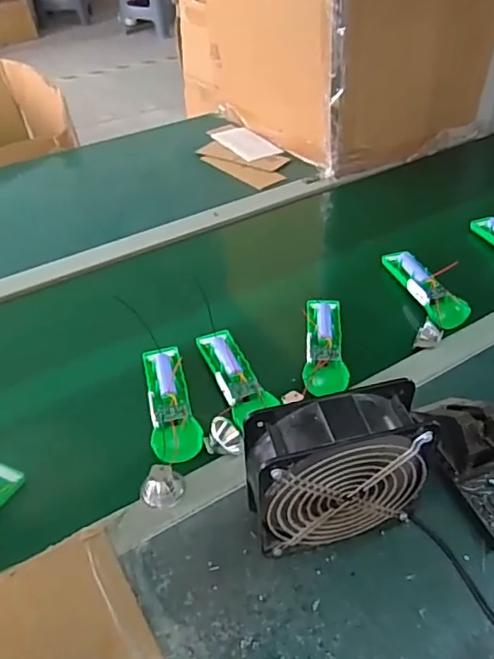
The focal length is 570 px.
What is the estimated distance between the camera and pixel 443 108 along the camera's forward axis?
3.104 feet

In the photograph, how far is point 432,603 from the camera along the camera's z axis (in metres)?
0.448

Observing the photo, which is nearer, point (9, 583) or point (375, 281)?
point (9, 583)

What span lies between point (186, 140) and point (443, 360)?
0.675m

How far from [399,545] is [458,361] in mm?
256

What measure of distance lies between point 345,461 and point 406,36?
2.201 feet

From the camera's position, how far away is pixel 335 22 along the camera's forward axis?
0.786 metres

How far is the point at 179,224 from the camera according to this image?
0.899 meters

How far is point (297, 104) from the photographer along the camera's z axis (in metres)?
0.939

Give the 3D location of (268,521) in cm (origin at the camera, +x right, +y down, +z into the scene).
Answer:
(1.9, 15.3, 44.3)

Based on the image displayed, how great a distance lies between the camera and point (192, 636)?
44.3cm

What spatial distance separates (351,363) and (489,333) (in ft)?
0.819

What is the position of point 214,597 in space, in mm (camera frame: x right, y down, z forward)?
(-26, 225, 465)

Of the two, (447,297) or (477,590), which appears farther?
(447,297)

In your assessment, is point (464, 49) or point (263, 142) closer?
point (464, 49)

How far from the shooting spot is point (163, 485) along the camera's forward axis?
53.1 centimetres

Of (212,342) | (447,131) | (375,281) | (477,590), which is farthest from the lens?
(447,131)

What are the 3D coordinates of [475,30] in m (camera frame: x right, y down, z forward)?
(0.354, -0.455, 0.874)

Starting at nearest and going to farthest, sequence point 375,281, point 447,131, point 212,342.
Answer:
point 212,342, point 375,281, point 447,131

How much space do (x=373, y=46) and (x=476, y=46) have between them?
8.13 inches

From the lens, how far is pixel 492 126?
1.000m

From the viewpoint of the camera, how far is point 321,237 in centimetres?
102.1

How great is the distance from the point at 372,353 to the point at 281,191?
0.977 ft
